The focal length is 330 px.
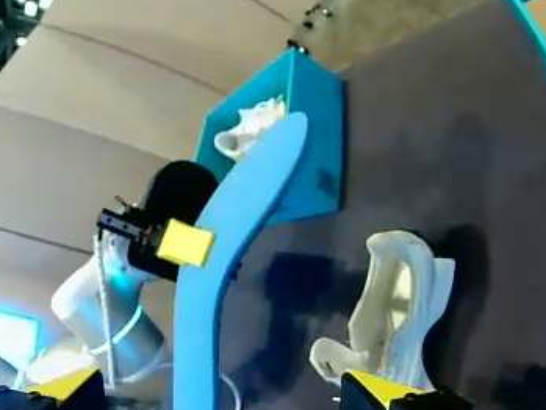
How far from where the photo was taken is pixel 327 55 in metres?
2.198

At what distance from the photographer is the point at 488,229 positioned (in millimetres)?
353

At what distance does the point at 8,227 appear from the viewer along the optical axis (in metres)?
1.413

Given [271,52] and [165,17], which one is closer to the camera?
[165,17]

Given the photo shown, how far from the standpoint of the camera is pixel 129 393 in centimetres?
181.1

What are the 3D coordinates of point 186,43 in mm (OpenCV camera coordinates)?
(-578, -1212, 2164)

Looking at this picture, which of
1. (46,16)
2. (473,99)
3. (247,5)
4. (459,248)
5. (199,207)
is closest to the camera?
(199,207)

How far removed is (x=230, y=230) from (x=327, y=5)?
281.6 cm

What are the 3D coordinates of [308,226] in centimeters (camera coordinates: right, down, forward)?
(6.8, 3.9, 62.4)

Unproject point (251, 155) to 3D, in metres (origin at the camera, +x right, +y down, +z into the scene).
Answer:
(-0.016, -0.037, 0.246)

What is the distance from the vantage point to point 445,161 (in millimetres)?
435

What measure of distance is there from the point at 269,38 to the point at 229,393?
252.1cm

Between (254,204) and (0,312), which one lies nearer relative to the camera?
(254,204)

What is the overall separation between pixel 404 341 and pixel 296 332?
0.931ft

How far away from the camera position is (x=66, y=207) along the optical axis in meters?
1.603

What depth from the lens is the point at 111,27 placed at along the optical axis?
1870mm

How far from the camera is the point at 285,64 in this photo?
2.100 ft

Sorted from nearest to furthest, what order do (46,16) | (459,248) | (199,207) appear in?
(199,207)
(459,248)
(46,16)

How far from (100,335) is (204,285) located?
27.9cm

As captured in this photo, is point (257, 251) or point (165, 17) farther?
point (165, 17)

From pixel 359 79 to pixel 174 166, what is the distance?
19.45 inches

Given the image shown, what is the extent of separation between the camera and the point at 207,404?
15.9 cm

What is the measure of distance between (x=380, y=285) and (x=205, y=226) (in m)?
0.261
